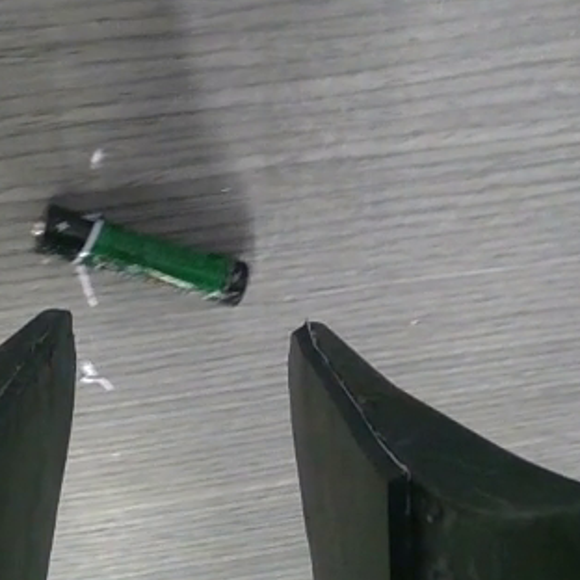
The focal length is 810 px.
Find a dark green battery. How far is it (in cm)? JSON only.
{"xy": [142, 257], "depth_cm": 16.0}
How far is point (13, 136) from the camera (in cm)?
15.2
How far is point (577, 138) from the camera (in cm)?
17.0
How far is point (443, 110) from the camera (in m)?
0.162
